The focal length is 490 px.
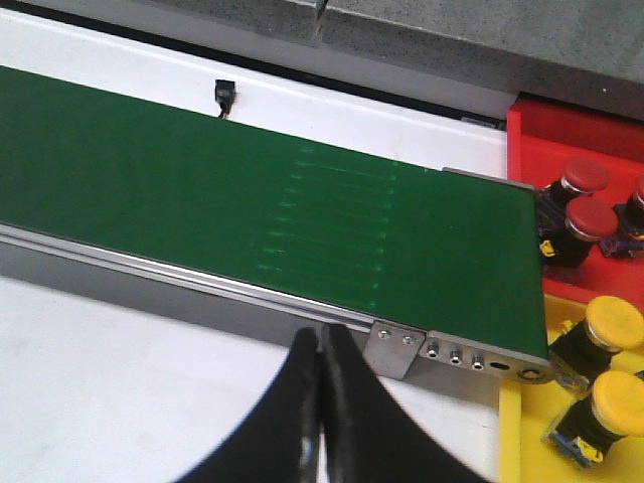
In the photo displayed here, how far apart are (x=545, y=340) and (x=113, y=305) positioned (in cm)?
30.0

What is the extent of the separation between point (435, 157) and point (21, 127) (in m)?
0.371

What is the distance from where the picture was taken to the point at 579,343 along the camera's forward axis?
336 mm

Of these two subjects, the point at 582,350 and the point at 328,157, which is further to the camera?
the point at 328,157

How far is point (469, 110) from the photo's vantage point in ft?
1.822

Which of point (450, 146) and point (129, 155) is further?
point (450, 146)

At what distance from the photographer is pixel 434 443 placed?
69 millimetres

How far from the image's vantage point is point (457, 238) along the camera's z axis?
1.167ft

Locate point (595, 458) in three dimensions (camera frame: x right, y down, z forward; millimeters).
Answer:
(169, 139, 304)

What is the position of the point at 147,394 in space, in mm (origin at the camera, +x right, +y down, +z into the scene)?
(-114, 110, 333)

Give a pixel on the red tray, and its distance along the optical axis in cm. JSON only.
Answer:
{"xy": [527, 130], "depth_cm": 54.3}

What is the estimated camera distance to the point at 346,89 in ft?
1.875

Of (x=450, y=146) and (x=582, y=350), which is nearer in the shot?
(x=582, y=350)

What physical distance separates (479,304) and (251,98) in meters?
0.343

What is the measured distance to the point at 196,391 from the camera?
1.106 feet

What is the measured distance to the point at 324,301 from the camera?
1.024 ft

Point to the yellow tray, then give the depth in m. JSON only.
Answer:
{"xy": [510, 432], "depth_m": 0.313}

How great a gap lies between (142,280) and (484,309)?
0.228 metres

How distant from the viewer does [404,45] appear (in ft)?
1.641
